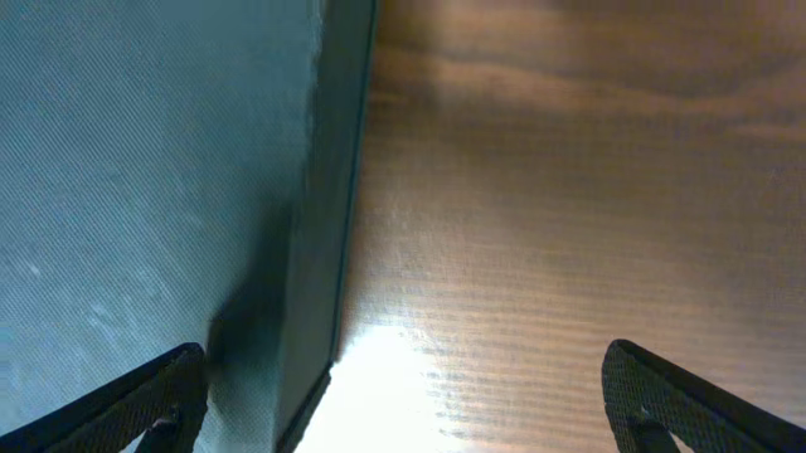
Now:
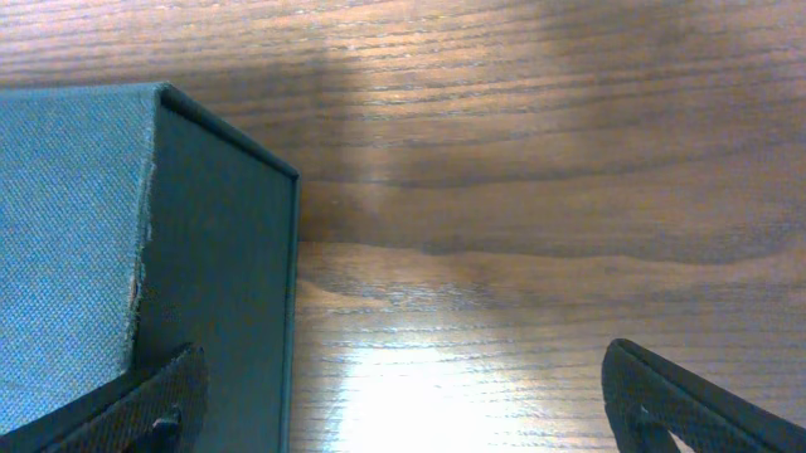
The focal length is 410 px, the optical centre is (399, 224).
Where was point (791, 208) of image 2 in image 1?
[748, 57]
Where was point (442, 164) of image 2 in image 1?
out of view
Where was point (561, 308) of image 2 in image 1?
[552, 119]
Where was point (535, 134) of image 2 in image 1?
out of view
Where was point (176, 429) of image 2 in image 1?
on the gripper
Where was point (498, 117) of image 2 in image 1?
out of view
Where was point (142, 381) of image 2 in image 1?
on the gripper
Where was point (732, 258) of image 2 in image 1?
[694, 93]
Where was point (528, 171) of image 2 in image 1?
out of view
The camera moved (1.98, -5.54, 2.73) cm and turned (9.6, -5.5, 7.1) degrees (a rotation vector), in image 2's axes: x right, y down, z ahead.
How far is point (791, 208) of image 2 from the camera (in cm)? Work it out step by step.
Match in image 1: (748, 57)
Lens distortion: small
With the camera's turn undone = (748, 57) rotated by (-9.6, 5.5, -7.1) degrees = (776, 78)
Disparity in y = 78 - 208 = -130 px
Pixels from centre = 78 - 224 = -146 px
Depth = (focal length * move down - pixels from centre * move ahead) / disparity = (410 * (-5.54) - (-146) * 2.73) / (-130) = (-2271.4 - (-398.58)) / (-130) = -1872.82 / (-130) = 14.4 cm
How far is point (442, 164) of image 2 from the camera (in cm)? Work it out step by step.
Match in image 1: out of view, so can't triangulate
Depth ≈ 16.0 cm
